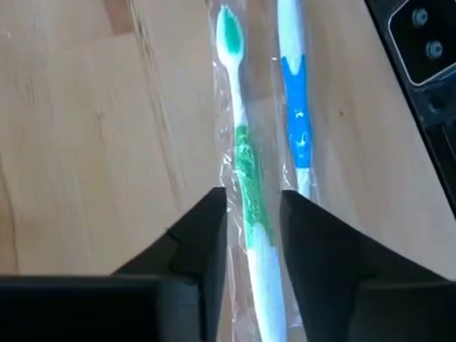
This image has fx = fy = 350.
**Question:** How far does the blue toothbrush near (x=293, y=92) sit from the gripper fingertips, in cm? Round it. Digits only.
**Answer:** 9

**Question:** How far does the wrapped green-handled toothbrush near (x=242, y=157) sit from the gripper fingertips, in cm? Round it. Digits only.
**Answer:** 7

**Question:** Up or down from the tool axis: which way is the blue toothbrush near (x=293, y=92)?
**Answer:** up

